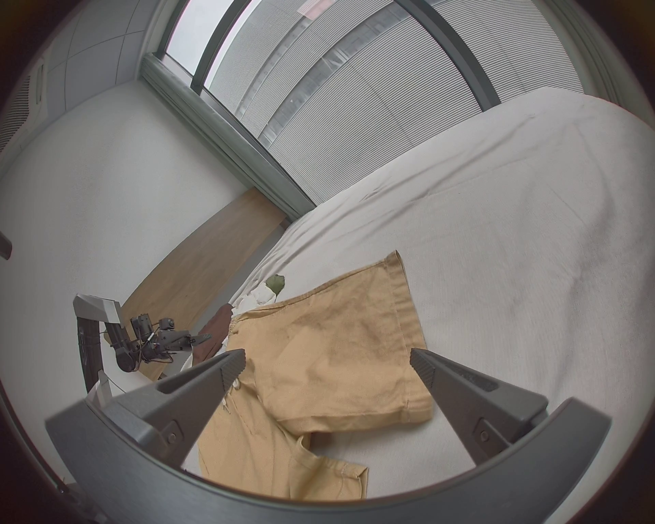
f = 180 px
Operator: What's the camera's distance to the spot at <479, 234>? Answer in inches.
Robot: Approx. 7.3 inches
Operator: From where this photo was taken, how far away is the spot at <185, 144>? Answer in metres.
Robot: Approx. 1.060 metres
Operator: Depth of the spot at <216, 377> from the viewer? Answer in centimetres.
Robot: Approx. 6.0 centimetres
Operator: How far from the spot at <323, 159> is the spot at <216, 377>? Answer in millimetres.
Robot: Approx. 1332 millimetres
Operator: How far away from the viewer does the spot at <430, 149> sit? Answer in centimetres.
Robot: Approx. 55.0 centimetres
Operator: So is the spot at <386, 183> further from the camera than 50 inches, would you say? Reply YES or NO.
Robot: NO
